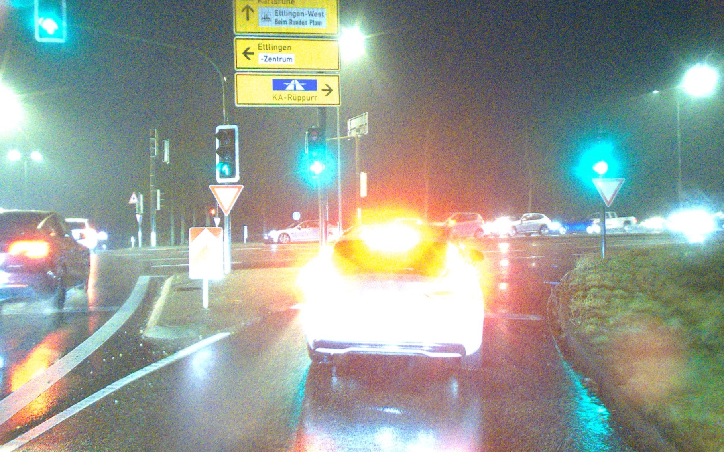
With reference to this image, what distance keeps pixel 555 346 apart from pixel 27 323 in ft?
23.9

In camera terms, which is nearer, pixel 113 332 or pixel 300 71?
pixel 113 332

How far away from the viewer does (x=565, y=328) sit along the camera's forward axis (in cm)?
909

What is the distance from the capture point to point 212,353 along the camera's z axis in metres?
7.42

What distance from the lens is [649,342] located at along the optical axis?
711cm

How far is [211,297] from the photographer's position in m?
11.7

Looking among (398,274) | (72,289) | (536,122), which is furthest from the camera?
(536,122)

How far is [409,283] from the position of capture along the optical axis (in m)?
5.93

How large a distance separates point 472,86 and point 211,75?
179 ft

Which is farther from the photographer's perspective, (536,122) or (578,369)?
(536,122)

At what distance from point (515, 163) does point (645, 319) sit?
164 feet

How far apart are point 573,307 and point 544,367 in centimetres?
363

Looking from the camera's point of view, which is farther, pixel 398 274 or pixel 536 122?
pixel 536 122

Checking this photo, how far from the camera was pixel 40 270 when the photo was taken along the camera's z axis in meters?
9.72

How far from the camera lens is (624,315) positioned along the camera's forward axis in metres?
8.73

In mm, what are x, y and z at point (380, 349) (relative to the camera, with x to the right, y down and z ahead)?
(166, 1073, 5902)

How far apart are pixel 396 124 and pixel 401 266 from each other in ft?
154

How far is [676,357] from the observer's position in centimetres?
627

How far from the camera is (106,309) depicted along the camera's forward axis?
436 inches

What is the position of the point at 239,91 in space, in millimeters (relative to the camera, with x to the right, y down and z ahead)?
(-2863, -3008, 15164)

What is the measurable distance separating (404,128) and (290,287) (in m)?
40.7

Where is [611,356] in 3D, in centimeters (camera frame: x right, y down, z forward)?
(259, 130, 669)

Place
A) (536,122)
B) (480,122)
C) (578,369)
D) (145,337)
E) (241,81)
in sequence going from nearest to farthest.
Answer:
1. (578,369)
2. (145,337)
3. (241,81)
4. (536,122)
5. (480,122)
